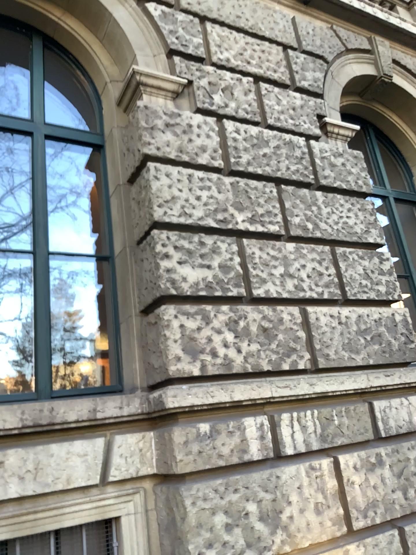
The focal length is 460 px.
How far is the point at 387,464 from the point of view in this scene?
3.20 metres

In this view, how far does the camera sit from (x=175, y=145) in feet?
10.9

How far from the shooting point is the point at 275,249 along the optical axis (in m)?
3.43

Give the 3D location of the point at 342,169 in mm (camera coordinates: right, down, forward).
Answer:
(1186, -897, 4070)

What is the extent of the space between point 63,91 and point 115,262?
69.9 inches

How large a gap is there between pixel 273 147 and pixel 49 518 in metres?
3.01

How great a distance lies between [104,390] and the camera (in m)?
3.04

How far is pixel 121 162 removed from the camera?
3451 millimetres

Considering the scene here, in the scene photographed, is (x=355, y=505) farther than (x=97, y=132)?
No

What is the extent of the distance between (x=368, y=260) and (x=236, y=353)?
158 cm

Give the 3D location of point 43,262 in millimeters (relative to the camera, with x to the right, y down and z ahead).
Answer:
(-1114, -63, 3162)

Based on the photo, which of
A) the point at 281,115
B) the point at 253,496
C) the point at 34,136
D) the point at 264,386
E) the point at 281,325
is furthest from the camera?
the point at 281,115

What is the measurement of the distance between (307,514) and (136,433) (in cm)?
113

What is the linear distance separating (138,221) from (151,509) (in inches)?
68.2

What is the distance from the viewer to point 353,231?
12.6 ft

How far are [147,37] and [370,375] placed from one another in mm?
3094

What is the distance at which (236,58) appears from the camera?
400 cm

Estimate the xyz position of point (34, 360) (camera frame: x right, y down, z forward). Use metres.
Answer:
(-1.09, 0.56, 2.94)

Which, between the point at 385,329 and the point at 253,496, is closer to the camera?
the point at 253,496

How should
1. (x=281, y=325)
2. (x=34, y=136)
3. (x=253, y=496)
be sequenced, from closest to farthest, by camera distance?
(x=253, y=496), (x=281, y=325), (x=34, y=136)

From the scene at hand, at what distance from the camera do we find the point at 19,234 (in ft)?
10.4

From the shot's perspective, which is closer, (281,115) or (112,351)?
(112,351)

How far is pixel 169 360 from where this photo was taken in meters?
2.76
